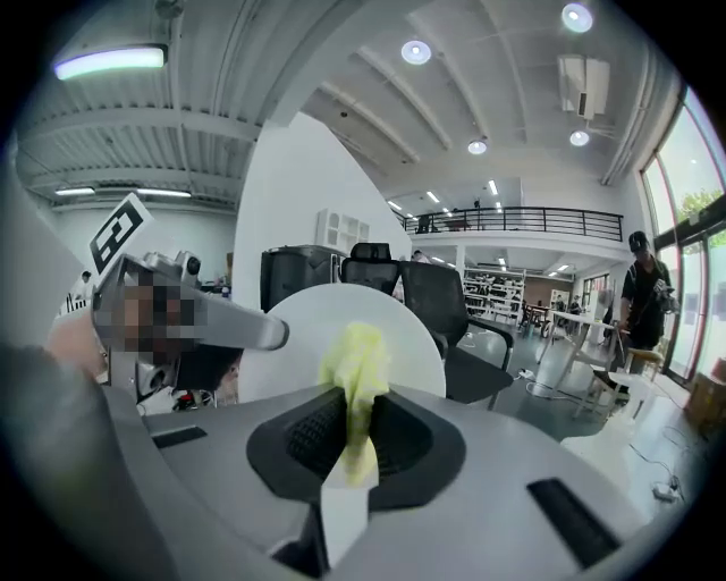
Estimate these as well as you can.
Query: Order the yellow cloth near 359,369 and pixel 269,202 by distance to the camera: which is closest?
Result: The yellow cloth near 359,369.
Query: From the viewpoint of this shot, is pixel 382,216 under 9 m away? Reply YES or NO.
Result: YES.
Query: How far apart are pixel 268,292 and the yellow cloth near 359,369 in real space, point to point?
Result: 1.66 m.
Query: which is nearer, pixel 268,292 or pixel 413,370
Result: Pixel 413,370.
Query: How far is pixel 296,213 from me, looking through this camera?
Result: 2.23 m.
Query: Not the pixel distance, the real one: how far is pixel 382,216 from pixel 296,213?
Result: 1.98 m.
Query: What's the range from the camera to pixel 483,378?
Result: 0.67 m.
